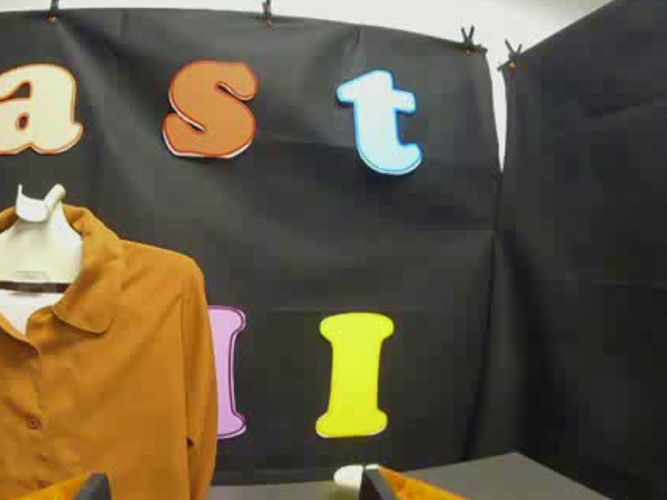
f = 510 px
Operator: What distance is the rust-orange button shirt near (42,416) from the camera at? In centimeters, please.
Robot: About 47.4 cm
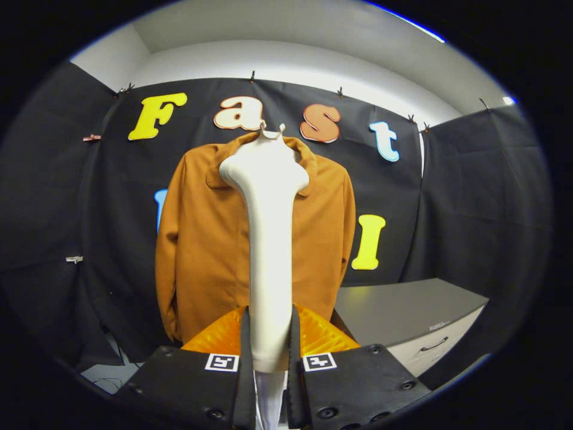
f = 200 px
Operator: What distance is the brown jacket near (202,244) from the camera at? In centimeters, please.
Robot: About 36.5 cm
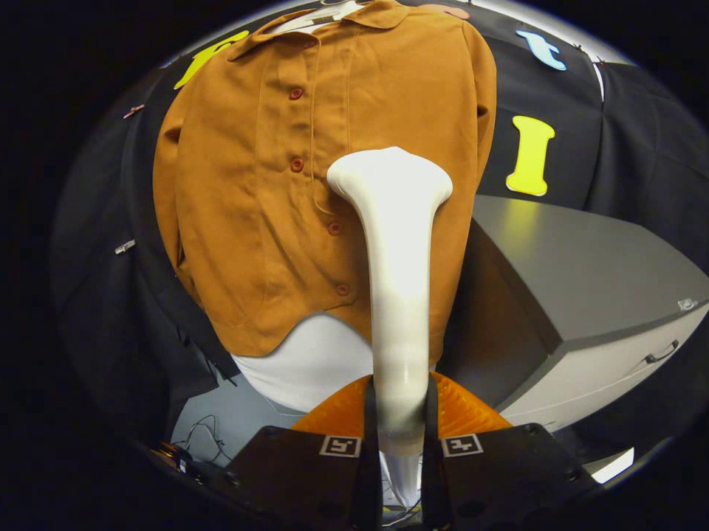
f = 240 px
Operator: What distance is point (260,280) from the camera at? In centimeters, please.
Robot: About 27.9 cm
